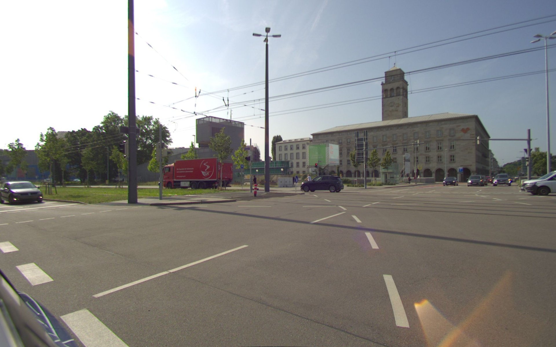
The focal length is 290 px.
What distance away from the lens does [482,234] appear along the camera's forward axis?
6.72m

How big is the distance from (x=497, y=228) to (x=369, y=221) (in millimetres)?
3182

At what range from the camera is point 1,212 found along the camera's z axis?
1440 cm

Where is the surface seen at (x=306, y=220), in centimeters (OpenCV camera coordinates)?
(106, 149, 930)

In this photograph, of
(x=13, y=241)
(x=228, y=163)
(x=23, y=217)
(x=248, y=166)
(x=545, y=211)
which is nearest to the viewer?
(x=13, y=241)

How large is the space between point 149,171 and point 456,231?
6018cm

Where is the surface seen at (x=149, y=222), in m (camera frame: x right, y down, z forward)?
(-4.18, 1.63, 9.74)

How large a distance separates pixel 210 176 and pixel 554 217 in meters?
28.5

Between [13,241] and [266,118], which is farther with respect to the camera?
[266,118]

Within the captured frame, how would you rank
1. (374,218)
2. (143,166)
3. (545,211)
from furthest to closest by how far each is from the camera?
1. (143,166)
2. (545,211)
3. (374,218)

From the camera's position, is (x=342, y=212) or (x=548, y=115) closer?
(x=342, y=212)

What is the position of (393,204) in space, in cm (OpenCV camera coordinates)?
(575, 148, 1390)

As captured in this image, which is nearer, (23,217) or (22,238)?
(22,238)

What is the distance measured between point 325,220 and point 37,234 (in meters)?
8.38

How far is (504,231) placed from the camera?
687cm

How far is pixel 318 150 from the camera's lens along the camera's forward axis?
2360 inches

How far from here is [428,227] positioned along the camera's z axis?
764cm

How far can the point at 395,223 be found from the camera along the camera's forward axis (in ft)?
27.3

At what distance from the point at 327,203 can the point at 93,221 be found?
1006 cm

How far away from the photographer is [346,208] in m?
12.2

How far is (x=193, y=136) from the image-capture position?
49735 millimetres

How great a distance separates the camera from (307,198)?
17.9 m

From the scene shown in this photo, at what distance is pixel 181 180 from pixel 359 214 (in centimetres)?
2876
